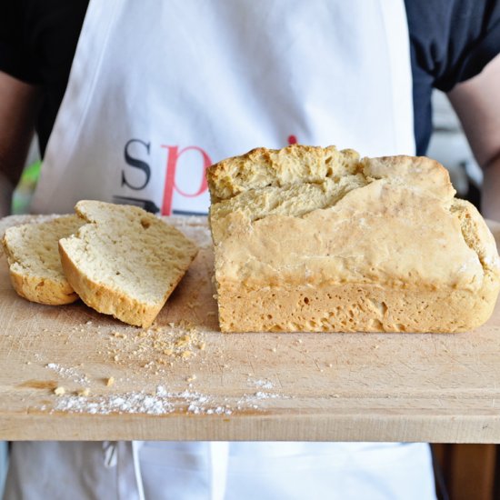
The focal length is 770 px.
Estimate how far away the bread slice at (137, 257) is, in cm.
53.6
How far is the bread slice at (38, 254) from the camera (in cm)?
54.5
